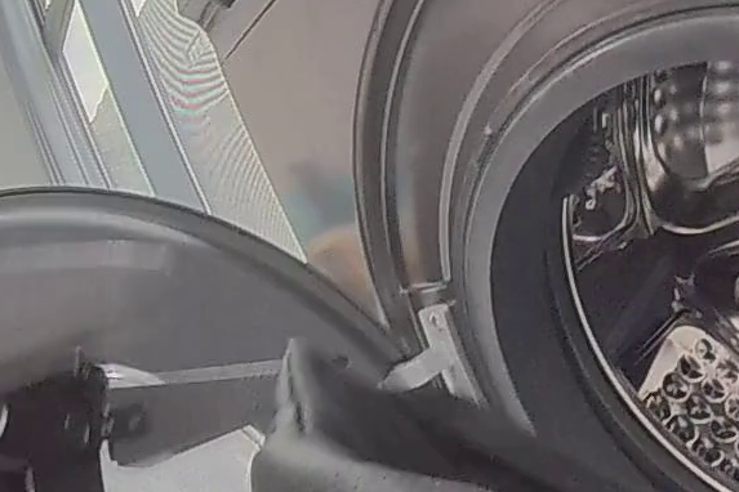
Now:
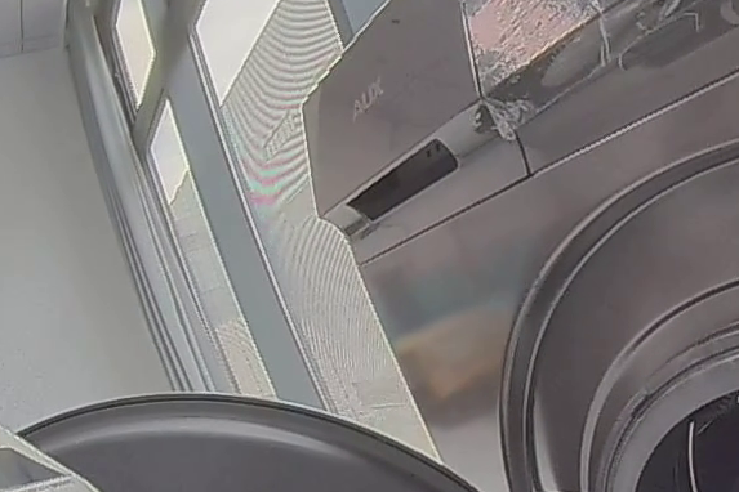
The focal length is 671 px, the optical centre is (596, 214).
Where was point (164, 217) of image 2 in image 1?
[84, 129]
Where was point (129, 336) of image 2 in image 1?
hidden
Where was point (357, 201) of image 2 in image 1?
out of view
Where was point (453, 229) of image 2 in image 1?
out of view
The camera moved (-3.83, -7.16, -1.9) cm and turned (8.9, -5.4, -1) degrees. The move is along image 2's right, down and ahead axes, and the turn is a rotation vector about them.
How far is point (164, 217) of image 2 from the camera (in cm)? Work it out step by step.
In image 1: (84, 129)
Lens distortion: too large to triangulate
Depth by eye ≈ 301.2 cm
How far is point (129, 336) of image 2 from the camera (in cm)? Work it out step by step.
In image 1: hidden, so can't triangulate
Depth by eye ≈ 293.0 cm
